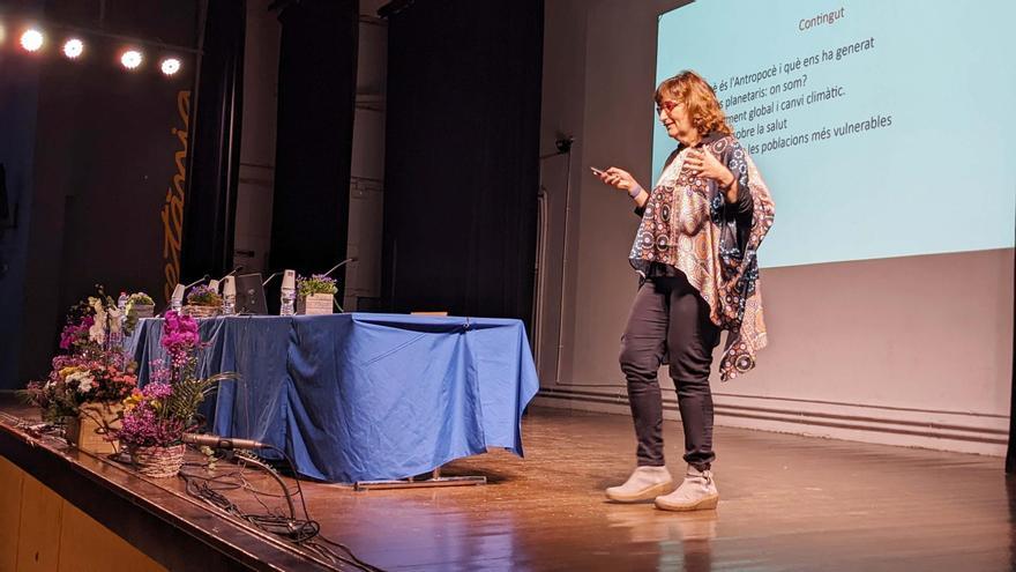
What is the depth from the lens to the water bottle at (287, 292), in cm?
368.0
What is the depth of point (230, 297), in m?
4.10
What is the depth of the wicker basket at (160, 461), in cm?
296.5
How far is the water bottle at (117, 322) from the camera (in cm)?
496.5
